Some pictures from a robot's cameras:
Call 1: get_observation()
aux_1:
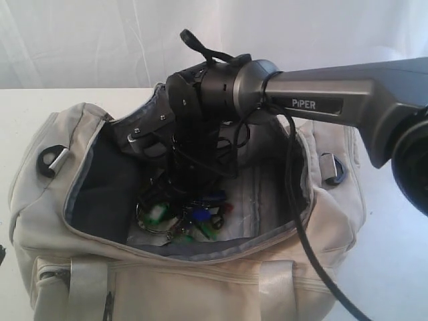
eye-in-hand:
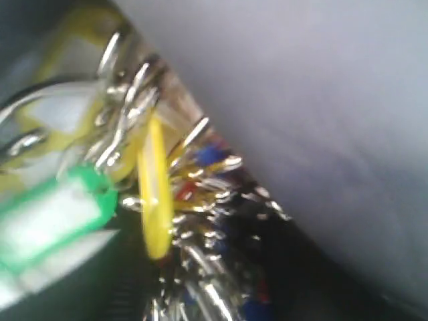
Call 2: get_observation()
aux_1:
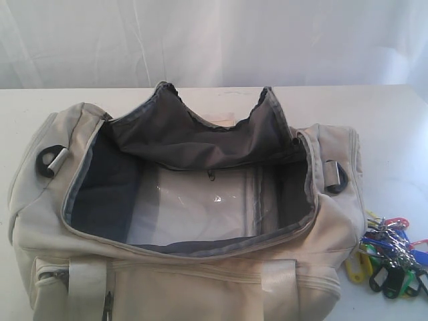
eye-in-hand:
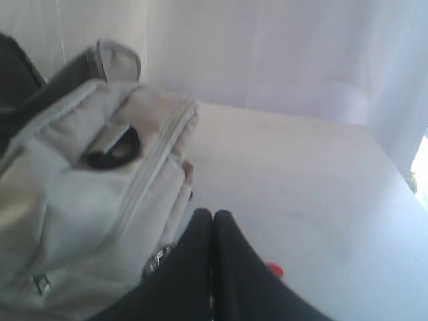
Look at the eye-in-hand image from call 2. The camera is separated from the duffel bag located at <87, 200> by 20.3cm.
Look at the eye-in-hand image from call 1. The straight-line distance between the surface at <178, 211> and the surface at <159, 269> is 2.0cm.
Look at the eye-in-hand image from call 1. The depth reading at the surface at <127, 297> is 6.6cm.
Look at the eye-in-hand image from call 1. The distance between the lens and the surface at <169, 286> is 9.6cm.
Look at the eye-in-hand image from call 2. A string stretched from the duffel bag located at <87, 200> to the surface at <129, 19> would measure 58.9cm.
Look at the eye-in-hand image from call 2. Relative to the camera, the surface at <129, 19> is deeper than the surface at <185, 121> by 40.3cm.
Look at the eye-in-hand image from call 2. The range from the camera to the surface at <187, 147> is 29.4cm.
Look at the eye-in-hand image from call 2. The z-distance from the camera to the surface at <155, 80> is 75.7cm.
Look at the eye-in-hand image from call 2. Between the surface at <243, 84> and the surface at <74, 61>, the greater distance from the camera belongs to the surface at <243, 84>.
